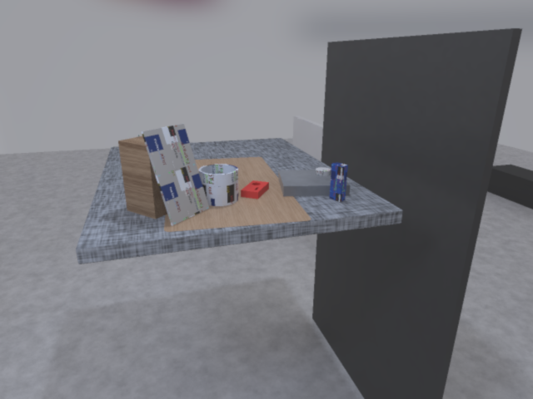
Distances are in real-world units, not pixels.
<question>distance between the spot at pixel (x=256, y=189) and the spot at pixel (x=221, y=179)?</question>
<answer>Roughly 11 centimetres</answer>
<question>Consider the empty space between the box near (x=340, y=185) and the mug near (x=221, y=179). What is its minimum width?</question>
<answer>Roughly 19 centimetres</answer>
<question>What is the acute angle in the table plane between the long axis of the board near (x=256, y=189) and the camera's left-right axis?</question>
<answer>Roughly 71 deg</answer>
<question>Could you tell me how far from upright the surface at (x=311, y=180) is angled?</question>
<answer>Roughly 90 deg</answer>
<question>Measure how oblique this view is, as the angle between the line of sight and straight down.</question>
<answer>Roughly 70 deg</answer>
